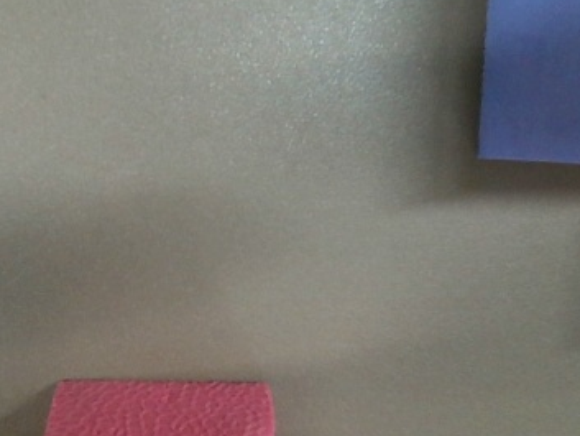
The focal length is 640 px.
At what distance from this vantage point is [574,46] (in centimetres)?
14.6

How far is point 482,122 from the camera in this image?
7.14 inches

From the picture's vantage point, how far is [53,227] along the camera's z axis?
0.162 meters

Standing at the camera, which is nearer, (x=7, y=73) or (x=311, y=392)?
(x=7, y=73)

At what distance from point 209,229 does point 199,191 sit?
1.1 cm

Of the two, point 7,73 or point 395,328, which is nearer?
point 7,73

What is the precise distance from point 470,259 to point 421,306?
1.9 cm

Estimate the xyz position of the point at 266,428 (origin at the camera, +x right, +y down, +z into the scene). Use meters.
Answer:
(-0.005, 0.050, 0.149)

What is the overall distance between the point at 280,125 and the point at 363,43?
0.100 feet

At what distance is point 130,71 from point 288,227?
0.192 ft

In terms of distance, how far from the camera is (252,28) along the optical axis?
167 millimetres

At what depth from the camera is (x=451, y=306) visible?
0.188m

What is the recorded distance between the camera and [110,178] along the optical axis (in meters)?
0.164

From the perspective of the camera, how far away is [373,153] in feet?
0.582

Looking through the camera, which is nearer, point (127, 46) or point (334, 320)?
point (127, 46)

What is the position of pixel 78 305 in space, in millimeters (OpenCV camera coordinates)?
(-57, 24, 166)

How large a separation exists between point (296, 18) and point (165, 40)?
34 millimetres

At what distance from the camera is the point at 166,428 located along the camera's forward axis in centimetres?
14.2

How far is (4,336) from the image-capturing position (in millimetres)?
163

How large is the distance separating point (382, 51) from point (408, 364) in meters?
0.087

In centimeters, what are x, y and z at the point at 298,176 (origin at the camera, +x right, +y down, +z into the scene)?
(0.2, -1.1, 17.4)
